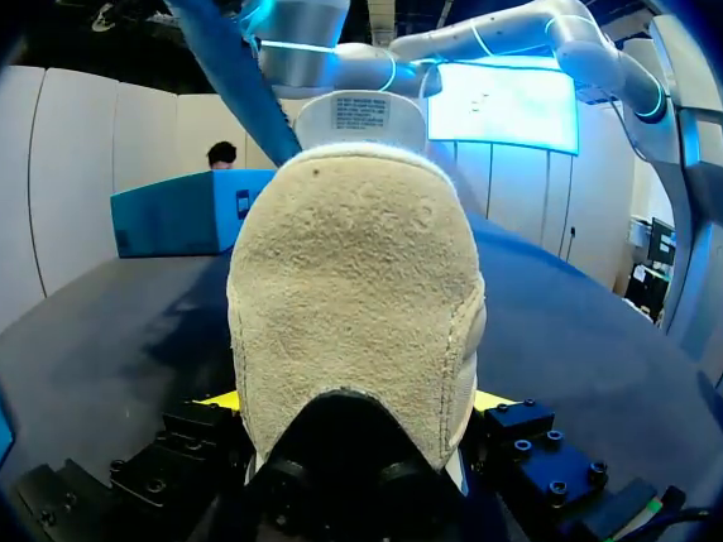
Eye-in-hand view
Between point (492,142) and point (465,349), the more distant from the lens is point (492,142).
From the viewpoint of this photo, point (178,225) is 15 in away.
The estimated depth of point (161,428) from the camera is 4 in.
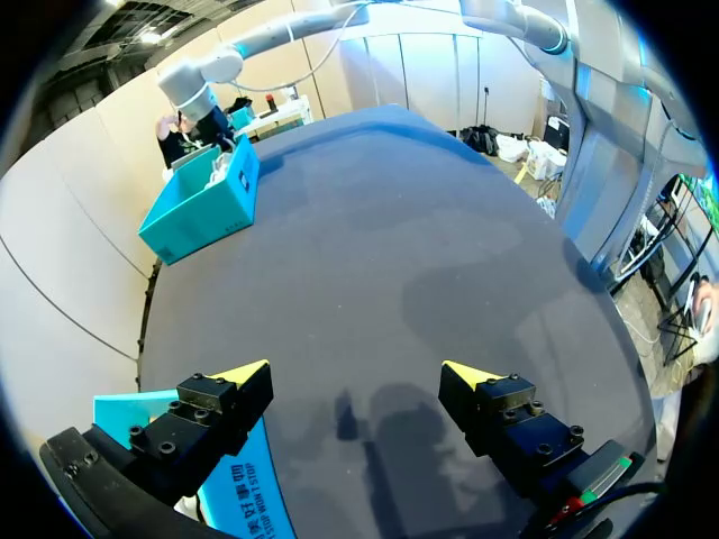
From the viewpoint of this photo, point (220,128) is 20 in away.
The estimated depth of point (265,253) from the camera is 18 in.
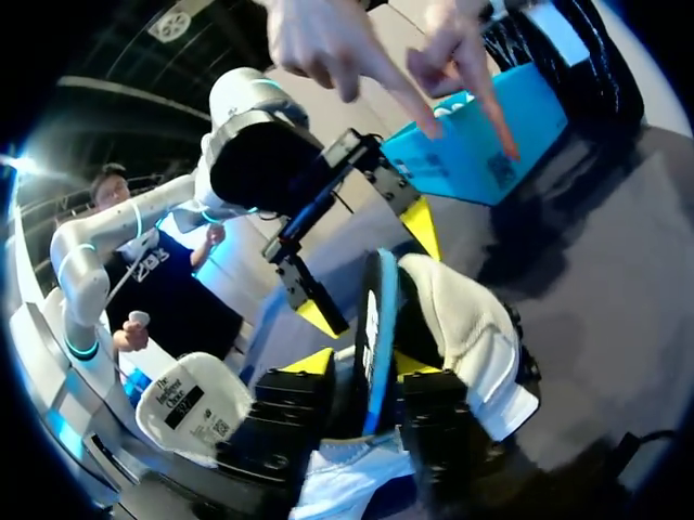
From the viewpoint of this photo, point (464,165) is 11 in away.
The estimated depth of point (449,100) from the camera is 19 in.
